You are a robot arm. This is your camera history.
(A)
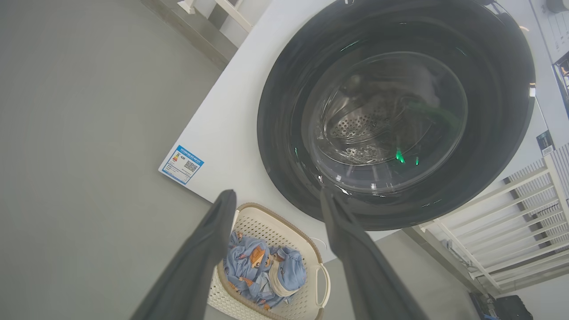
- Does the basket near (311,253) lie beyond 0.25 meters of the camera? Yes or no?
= Yes.
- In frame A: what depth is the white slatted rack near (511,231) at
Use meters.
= 1.561
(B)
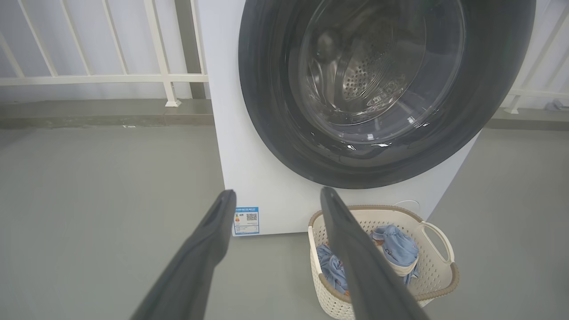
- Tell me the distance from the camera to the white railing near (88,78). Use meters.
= 0.943
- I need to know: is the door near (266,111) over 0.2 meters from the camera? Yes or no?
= Yes.
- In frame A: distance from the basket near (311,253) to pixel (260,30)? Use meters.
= 0.531
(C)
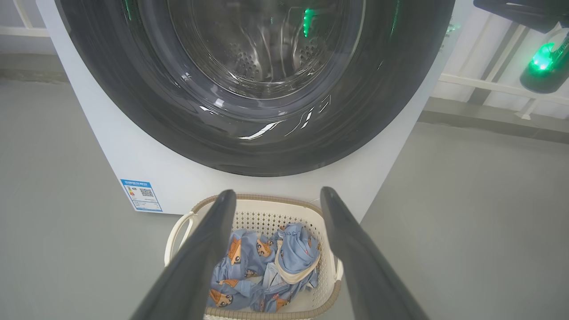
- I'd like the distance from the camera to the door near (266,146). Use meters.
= 0.363
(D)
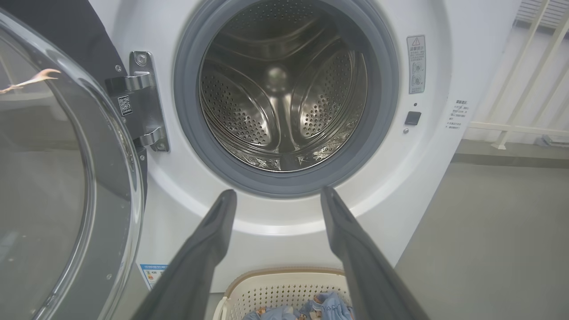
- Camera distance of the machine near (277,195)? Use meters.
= 0.389
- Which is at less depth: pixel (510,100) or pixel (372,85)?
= pixel (372,85)
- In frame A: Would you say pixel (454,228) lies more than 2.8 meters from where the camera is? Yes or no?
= No.
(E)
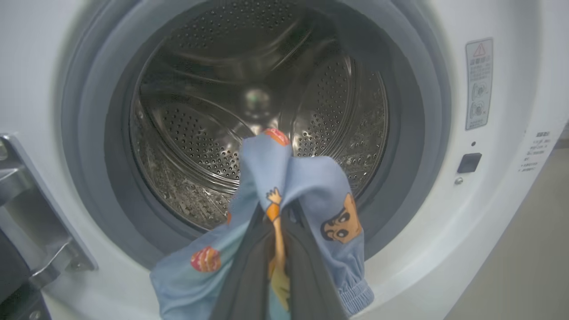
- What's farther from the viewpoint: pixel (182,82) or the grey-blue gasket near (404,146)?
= pixel (182,82)
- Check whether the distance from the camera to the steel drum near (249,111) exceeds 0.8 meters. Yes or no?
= No.
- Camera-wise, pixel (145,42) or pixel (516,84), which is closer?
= pixel (145,42)
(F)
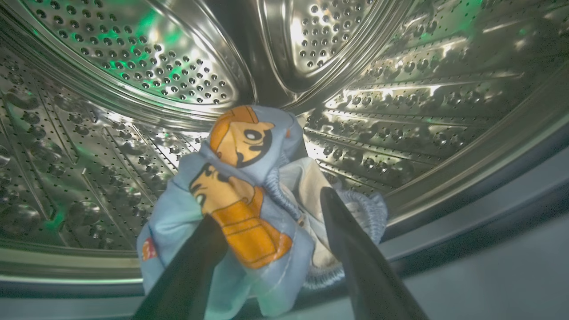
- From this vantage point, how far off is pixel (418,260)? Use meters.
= 0.129
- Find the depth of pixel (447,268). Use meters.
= 0.117
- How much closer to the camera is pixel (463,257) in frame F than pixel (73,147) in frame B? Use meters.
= 0.765
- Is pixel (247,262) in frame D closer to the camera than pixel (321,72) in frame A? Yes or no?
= No.
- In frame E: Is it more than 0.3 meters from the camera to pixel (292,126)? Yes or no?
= Yes.
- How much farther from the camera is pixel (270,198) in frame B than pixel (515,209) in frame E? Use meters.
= 0.262
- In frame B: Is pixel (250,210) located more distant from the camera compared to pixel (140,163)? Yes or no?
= No.
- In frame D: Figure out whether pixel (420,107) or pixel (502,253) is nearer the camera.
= pixel (420,107)
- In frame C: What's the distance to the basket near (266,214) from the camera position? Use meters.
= 0.497
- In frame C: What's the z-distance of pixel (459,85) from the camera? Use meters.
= 1.204
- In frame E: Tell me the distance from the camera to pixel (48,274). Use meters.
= 0.158
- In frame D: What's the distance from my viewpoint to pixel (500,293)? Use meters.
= 0.542
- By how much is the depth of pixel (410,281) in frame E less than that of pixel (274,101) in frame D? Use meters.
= 0.339
